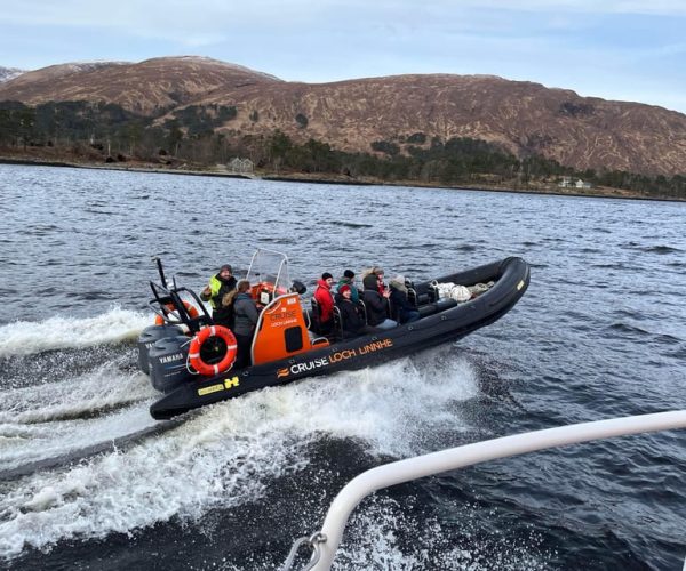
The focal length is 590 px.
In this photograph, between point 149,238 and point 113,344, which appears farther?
point 149,238

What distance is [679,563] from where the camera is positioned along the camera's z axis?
5.93m

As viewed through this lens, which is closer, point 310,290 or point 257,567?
point 257,567

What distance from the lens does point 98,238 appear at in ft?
80.2

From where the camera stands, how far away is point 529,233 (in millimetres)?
36188

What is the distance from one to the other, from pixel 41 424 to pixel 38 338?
3.49 metres

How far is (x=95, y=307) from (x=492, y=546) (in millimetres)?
10667

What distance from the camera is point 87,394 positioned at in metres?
8.39

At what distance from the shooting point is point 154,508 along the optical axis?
5.96m

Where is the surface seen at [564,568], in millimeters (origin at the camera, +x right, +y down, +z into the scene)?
(2183, 2792, 5859)

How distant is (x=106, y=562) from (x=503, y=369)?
26.1ft

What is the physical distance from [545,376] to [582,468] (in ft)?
11.4

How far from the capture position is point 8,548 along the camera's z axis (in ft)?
17.2

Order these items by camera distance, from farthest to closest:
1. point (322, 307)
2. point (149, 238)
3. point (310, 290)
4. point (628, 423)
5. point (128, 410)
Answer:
point (149, 238), point (310, 290), point (322, 307), point (128, 410), point (628, 423)

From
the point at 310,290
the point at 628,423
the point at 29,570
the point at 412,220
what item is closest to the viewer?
the point at 628,423

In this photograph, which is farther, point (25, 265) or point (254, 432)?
point (25, 265)

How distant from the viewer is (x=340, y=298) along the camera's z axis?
9711 millimetres

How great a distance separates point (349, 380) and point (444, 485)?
2376 mm

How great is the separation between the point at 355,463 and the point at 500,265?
288 inches

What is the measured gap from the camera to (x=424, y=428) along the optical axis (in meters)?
8.27

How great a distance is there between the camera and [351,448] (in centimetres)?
757

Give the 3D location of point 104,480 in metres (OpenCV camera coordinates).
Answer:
(-2.51, 2.05, 6.25)

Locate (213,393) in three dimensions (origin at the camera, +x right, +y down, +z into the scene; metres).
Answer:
(-1.74, 1.45, 7.98)
